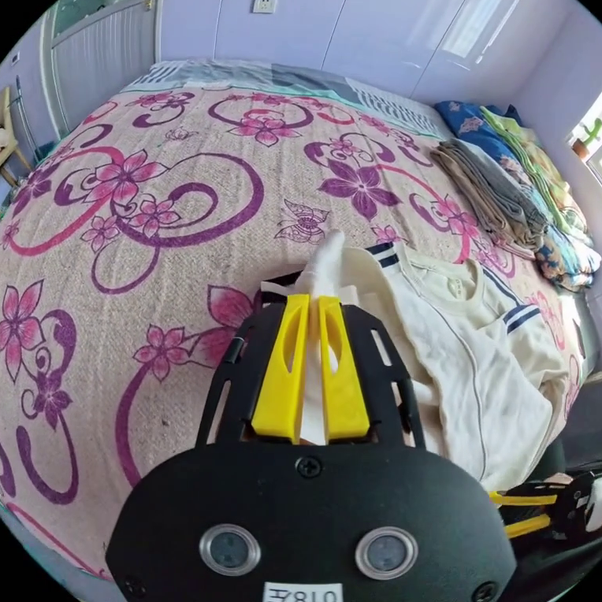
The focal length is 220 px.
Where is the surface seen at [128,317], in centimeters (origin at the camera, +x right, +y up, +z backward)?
(-18.4, -1.9, -19.4)

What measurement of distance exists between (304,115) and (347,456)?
62.7 centimetres

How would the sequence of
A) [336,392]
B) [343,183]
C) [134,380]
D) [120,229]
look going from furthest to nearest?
[343,183]
[120,229]
[134,380]
[336,392]

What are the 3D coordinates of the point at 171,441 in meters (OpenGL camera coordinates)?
(-0.118, -0.126, -0.157)

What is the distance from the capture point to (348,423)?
0.062 metres

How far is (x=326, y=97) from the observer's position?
526mm

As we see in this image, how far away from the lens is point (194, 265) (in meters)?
0.237

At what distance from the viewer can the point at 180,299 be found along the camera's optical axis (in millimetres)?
216

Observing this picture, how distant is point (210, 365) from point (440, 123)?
4.594 feet

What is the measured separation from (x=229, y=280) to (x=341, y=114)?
577mm

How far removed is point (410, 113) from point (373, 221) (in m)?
0.934

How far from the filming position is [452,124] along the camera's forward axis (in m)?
0.747

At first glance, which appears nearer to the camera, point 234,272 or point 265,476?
point 265,476

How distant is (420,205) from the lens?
1.252 feet

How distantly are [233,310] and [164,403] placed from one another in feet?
0.376

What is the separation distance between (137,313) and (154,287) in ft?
0.111

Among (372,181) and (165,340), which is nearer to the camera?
(165,340)

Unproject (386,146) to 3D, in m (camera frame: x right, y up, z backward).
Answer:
(0.213, 0.392, -0.454)

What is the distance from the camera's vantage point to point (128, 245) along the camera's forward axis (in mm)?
226

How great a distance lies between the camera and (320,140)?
38.8cm

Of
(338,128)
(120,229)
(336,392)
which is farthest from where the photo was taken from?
(338,128)

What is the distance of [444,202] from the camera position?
419 mm

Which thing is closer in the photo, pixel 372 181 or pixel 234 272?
pixel 234 272
